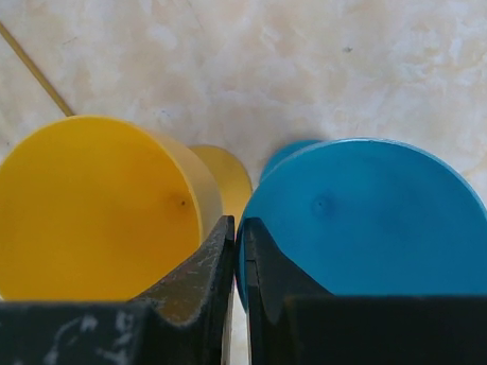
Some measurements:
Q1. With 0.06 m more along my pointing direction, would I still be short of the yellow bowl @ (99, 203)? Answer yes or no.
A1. No.

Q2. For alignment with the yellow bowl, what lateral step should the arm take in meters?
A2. Left: 0.064 m.

